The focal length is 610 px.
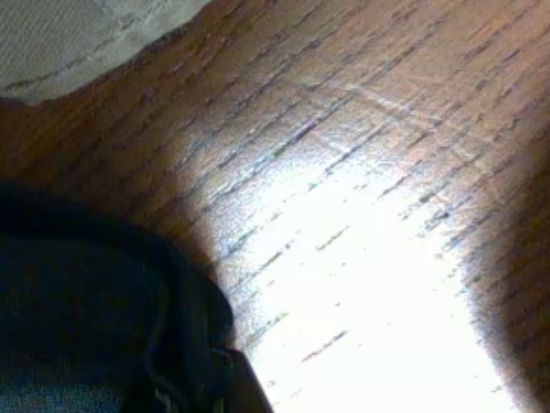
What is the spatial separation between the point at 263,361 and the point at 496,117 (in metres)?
0.049

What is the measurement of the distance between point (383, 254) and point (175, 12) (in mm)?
48

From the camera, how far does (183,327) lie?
8.6 centimetres

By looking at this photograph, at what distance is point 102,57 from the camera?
5.9 cm

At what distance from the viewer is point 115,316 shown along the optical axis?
3.34 inches

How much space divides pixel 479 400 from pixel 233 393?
4.8 centimetres

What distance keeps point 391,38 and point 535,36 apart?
18mm

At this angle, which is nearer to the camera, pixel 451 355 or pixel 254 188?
pixel 254 188

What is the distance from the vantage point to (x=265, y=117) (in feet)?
0.253

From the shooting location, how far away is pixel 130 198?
0.261 feet

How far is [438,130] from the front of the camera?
0.082 metres

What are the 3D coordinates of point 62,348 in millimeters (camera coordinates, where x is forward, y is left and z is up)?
(85, 31, -20)

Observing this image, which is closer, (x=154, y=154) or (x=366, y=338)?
(x=154, y=154)

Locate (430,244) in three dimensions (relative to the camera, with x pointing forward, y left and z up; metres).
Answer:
(0.091, -0.022, -0.005)

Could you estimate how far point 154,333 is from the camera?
3.40 inches

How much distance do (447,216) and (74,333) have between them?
5.5 centimetres

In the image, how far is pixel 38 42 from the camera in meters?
0.052

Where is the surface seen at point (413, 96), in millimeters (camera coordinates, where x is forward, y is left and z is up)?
(79, -17, 14)

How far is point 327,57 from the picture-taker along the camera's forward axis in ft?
0.245

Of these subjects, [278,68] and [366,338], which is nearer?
[278,68]

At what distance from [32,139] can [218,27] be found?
0.027 meters
